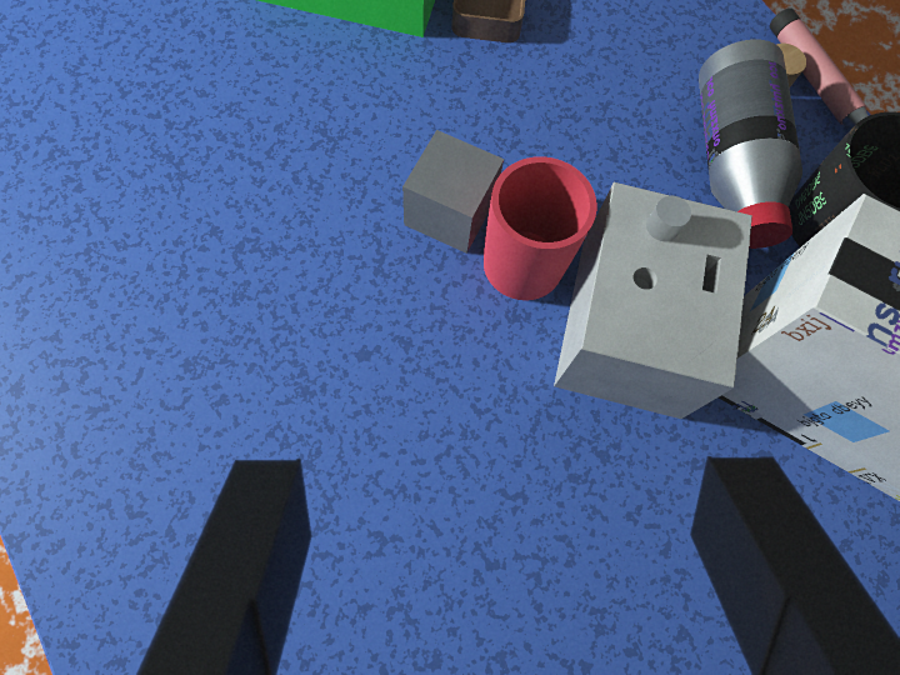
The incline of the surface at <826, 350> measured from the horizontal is 90°.
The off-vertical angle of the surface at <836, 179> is 2°.
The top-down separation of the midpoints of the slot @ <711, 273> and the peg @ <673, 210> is 0.033 m.
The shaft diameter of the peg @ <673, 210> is 0.017 m.
